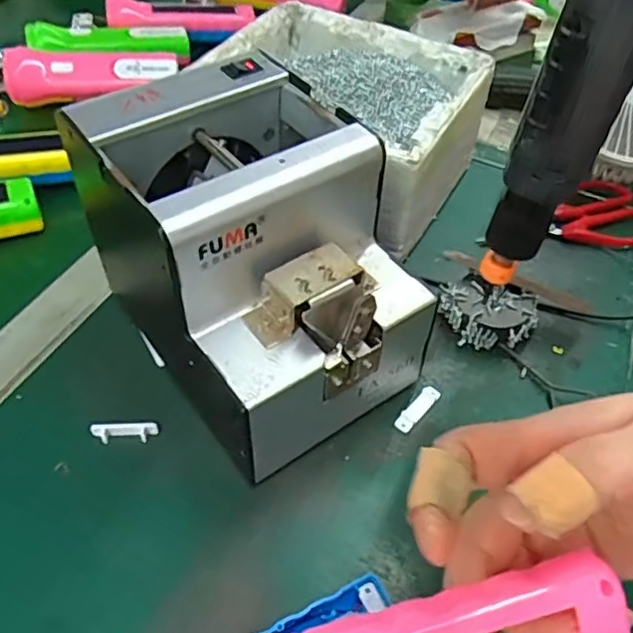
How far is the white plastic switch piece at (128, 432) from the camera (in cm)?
35.6
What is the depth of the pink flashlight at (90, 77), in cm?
58.0
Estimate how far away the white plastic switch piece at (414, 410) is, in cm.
37.8
